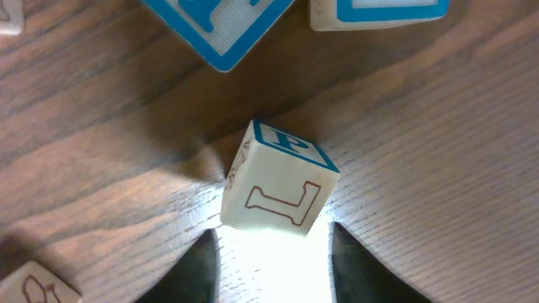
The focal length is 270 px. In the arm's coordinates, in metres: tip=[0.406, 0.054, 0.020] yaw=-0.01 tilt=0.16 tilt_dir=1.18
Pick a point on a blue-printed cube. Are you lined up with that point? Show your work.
Blue-printed cube: pixel (283, 173)
Where the gripper would land: (263, 210)
Gap right in the image ≈ 0.006 m
Gap up in the image ≈ 0.028 m
Image right, in the arm's axes = (cos(yaw), sin(yaw)) = (cos(-0.01), sin(-0.01)) = (1.000, -0.010)
Image up, in the arm's axes = (-sin(yaw), cos(yaw)) = (0.010, 1.000)
Move = gap right × image right + gap up × image up = 0.006 × (1.000, -0.010) + 0.028 × (0.010, 1.000) = (0.006, 0.028) m
Target = tip + move = (0.406, 0.054) + (0.006, 0.028) = (0.412, 0.082) m
Length of the move = √(0.006² + 0.028²) = 0.029 m
Lined up (within 0.02 m)? 0.029 ≥ 0.02, so no
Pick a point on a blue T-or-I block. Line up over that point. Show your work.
Blue T-or-I block: pixel (221, 25)
Where the gripper would land: (263, 210)
Gap right in the image ≈ -0.012 m
Gap up in the image ≈ 0.071 m
Image right, in the arm's axes = (cos(yaw), sin(yaw)) = (cos(-0.01), sin(-0.01)) = (1.000, -0.010)
Image up, in the arm's axes = (-sin(yaw), cos(yaw)) = (0.010, 1.000)
Move = gap right × image right + gap up × image up = -0.012 × (1.000, -0.010) + 0.071 × (0.010, 1.000) = (-0.011, 0.071) m
Target = tip + move = (0.406, 0.054) + (-0.011, 0.071) = (0.395, 0.125) m
Length of the move = √((-0.011)² + 0.071²) = 0.072 m
Already lined up (within 0.02 m)? 0.072 ≥ 0.02, so no
